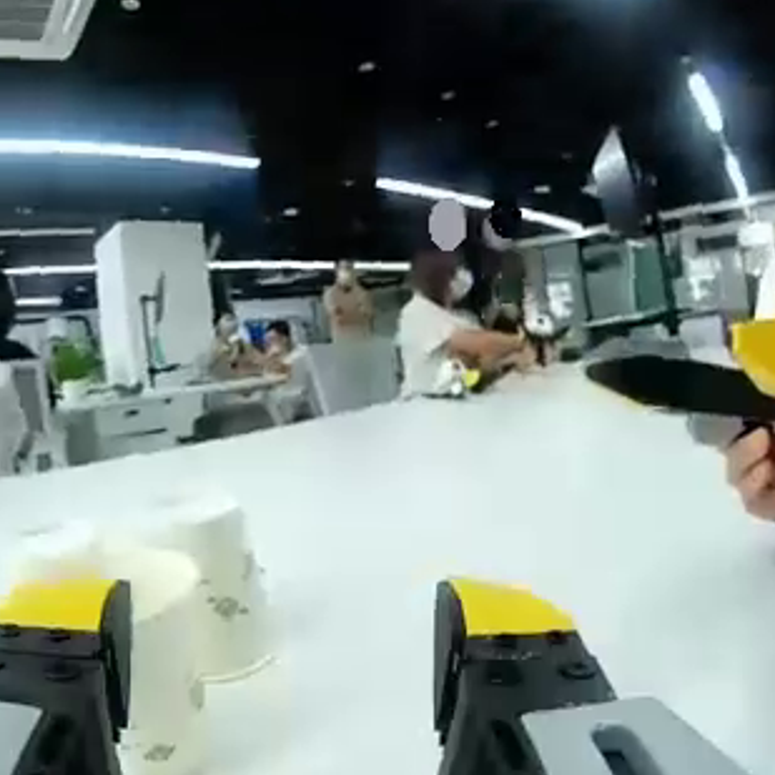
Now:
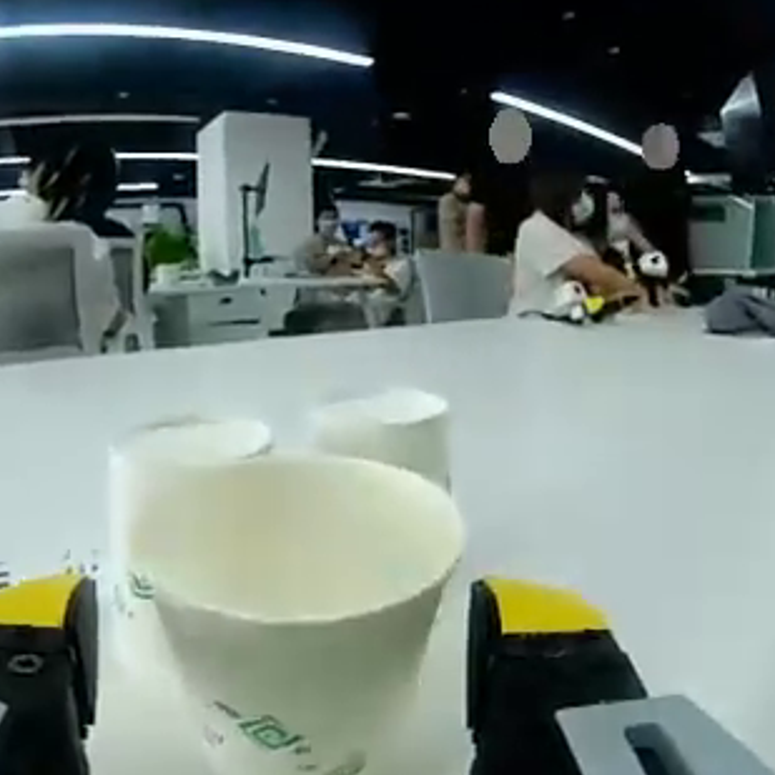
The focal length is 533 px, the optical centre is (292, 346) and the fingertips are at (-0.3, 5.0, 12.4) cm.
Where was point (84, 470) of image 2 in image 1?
[6, 577]
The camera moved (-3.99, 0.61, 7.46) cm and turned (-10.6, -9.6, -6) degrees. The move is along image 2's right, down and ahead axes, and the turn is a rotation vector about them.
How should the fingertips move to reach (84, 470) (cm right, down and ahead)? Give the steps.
In image 1: (6, 577)
Lens distortion: too large to triangulate
Depth ≈ 34.5 cm
Right of the camera ≈ -14.6 cm
Down from the camera ≈ 8.7 cm
From the fingertips = (right, down, depth) - fingertips = (-14.6, 8.7, 34.5) - (-0.3, 5.0, 12.4) = (-14.3, 3.7, 22.1) cm
Between the fingers? no
